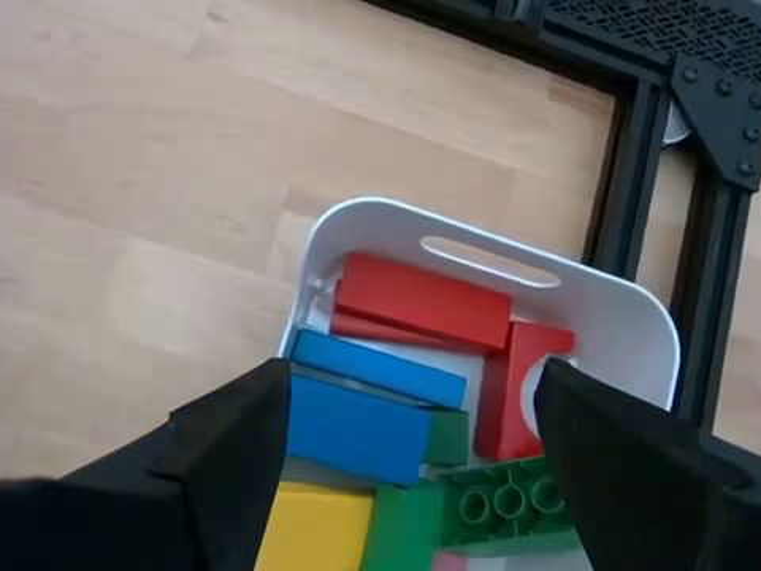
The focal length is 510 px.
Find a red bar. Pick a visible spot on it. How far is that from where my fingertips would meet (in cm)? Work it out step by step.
Where the fingertips would meet: pixel (419, 374), depth ≈ 10.9 cm
Red bar: pixel (393, 294), depth ≈ 22.2 cm
Forward = object depth - fingertip depth = 22.2 - 10.9 = 11.3 cm
Right of the fingertips ≈ 0.0 cm
Down from the fingertips ≈ -1.6 cm
Straight-line distance = √(forward² + right² + down²) = √(11.3² + 0.0² + (-1.6)²) = 11.4 cm
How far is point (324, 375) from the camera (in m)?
0.223
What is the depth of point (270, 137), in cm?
25.6
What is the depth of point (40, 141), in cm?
24.0
